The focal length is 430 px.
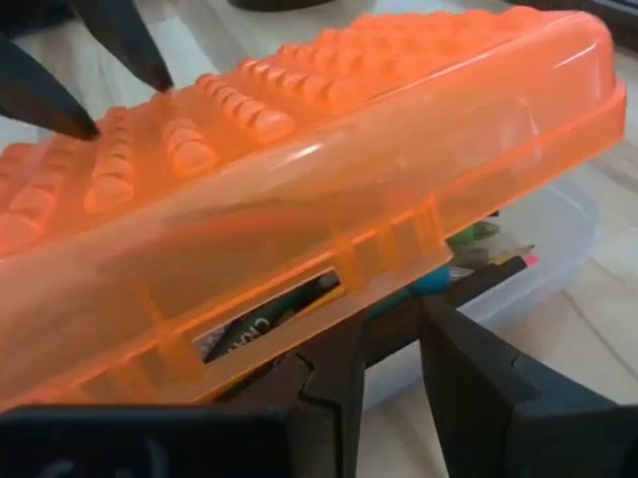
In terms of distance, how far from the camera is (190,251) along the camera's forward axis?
0.08 meters

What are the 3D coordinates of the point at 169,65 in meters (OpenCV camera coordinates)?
(-0.119, -0.139, 0.356)

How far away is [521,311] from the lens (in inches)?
6.03

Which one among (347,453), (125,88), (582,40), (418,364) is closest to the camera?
(347,453)

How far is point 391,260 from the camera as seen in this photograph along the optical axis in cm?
9.4

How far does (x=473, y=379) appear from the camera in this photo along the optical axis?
0.226 ft

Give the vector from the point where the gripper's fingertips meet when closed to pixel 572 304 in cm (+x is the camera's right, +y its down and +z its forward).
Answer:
(7.4, 0.5, 4.3)

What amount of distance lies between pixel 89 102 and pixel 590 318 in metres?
0.35

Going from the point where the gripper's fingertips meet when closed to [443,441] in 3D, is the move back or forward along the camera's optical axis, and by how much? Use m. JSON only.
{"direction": "back", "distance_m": 0.022}

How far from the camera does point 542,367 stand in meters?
0.07

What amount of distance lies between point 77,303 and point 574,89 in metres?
0.11

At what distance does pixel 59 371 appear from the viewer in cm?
7.7

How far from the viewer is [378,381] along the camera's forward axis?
0.14 meters

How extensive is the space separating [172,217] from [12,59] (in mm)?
67

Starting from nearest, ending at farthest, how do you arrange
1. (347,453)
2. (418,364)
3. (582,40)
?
(347,453) < (582,40) < (418,364)

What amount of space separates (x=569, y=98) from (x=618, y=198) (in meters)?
0.12

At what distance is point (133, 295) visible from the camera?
0.08 metres

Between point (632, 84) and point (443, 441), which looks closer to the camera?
point (443, 441)

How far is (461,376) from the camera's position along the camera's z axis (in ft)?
0.24

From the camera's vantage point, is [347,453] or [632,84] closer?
[347,453]

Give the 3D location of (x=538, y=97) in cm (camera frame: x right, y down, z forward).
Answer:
(4.9, -3.1, 9.2)

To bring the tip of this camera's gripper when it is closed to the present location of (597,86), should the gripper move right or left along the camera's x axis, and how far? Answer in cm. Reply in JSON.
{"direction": "right", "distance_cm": 4.6}

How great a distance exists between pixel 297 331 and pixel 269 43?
0.32 m

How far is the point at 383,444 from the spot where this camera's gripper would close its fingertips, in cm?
5.2

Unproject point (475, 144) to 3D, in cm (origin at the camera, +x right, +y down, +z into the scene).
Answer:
(3.3, -2.0, 9.0)
